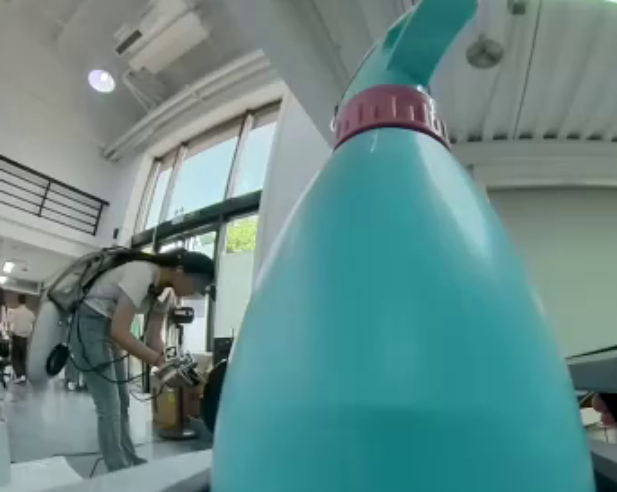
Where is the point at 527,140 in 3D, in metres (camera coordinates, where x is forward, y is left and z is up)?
(1.882, -1.794, 1.064)

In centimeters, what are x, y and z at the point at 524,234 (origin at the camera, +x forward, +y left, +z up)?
(180.1, -173.2, 19.0)

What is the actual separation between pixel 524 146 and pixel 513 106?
471 millimetres

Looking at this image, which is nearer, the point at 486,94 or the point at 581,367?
the point at 581,367

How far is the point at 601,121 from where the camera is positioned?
1.33m

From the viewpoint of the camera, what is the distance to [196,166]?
4874 millimetres

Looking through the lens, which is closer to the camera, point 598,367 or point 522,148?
point 598,367

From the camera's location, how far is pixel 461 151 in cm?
217.6

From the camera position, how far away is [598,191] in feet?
5.10

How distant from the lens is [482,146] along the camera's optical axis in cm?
208.3

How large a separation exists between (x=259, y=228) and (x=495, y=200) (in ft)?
7.79

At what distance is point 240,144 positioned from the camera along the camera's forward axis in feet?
13.99

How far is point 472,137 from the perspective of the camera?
2.07 m

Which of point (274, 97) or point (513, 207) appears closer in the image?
point (513, 207)

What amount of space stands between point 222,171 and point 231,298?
1.95 metres

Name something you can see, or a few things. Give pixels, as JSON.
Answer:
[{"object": "pink collar", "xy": [393, 117]}]

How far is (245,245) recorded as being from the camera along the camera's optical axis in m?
3.70

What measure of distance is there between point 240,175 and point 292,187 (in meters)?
1.36
